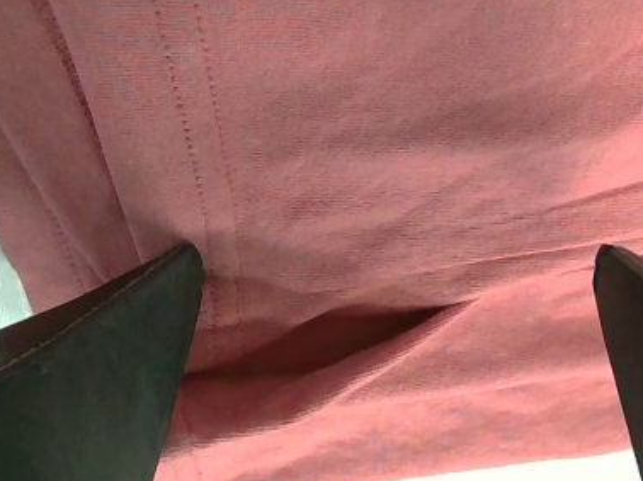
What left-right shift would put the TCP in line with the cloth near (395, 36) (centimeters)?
right by 0.2 cm
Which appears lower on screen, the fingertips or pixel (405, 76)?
the fingertips
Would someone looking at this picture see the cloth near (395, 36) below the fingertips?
no
